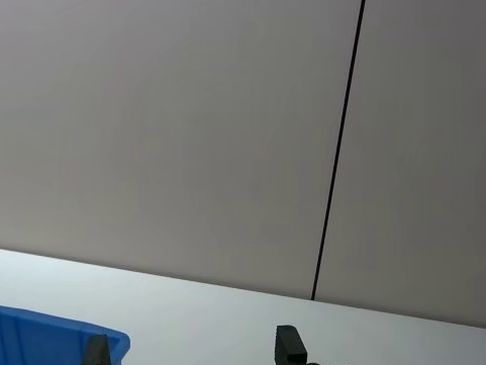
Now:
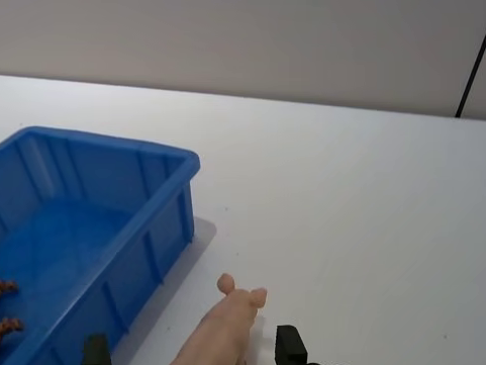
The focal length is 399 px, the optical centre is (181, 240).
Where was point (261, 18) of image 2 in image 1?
[171, 221]
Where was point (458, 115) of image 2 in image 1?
[313, 298]
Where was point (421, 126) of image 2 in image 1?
[289, 306]
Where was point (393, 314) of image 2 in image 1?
out of view
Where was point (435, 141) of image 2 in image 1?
[299, 318]
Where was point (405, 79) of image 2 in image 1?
[275, 271]
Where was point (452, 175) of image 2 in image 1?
[311, 346]
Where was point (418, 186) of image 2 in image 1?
hidden
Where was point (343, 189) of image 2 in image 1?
[237, 357]
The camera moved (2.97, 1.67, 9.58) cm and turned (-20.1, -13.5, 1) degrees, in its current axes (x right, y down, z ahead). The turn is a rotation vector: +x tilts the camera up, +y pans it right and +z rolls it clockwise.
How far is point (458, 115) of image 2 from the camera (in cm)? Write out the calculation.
In image 1: (313, 298)
Lens distortion: small
Without the rotation = (313, 298) rotated by (20.1, 13.5, -1) degrees = (432, 151)
Parallax in y = 151 − 115 = 36 px
Pixels from centre = 151 − 240 = -89 px
Depth = (focal length × move down − pixels from centre × move ahead) / parallax = (399 × 1.67 − (-89) × 9.58) / 36 = (666.33 − (-852.62)) / 36 = 1518.95 / 36 = 42.2 cm
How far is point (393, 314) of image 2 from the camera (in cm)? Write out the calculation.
In image 1: out of view, so can't triangulate
Estimated depth ≈ 25.4 cm
